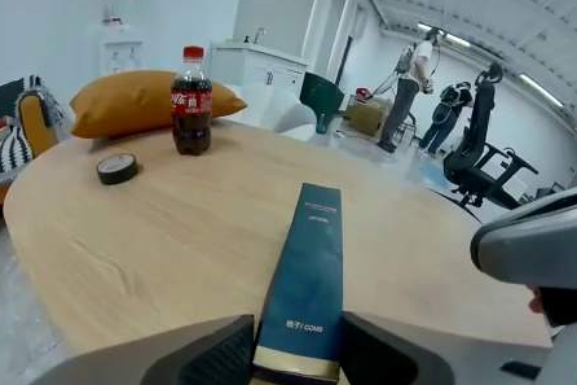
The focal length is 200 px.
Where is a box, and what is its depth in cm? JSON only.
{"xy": [308, 266], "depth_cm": 11.2}
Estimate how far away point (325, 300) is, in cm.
10.1
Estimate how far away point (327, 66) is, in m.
3.025
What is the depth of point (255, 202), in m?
0.225
